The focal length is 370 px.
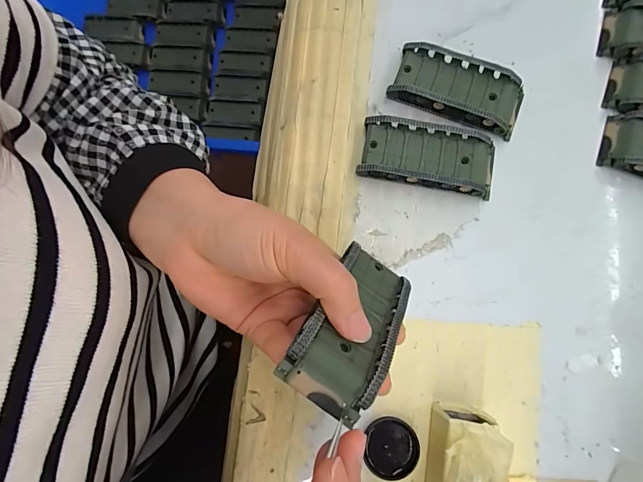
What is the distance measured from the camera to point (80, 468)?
18.0 cm

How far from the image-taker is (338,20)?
28.6cm

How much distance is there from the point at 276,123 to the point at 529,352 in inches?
9.56

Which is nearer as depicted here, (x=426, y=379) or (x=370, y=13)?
(x=426, y=379)

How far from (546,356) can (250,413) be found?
20.3 cm

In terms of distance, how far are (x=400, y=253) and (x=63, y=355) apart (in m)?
0.203

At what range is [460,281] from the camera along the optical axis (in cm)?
25.8

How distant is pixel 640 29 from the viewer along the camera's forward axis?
0.279 metres

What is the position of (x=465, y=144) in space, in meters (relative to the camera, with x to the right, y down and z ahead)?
(0.103, -0.069, 0.262)

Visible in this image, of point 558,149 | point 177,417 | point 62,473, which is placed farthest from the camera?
point 177,417

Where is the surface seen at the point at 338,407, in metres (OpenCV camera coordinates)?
(0.008, 0.073, 0.161)

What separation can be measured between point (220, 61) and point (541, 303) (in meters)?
0.582

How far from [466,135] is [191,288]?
8.25 inches

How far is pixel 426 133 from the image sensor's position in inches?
10.37

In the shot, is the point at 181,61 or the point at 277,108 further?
the point at 181,61

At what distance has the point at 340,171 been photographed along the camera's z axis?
0.868 ft

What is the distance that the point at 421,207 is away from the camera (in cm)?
26.7

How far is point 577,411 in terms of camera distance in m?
0.244

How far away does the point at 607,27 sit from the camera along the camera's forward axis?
0.961 ft

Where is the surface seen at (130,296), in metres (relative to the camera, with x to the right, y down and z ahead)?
(-0.105, 0.031, 0.202)

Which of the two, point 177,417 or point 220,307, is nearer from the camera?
point 220,307

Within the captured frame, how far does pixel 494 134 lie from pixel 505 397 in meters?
0.186

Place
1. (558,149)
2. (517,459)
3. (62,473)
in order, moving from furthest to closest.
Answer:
(558,149) → (517,459) → (62,473)
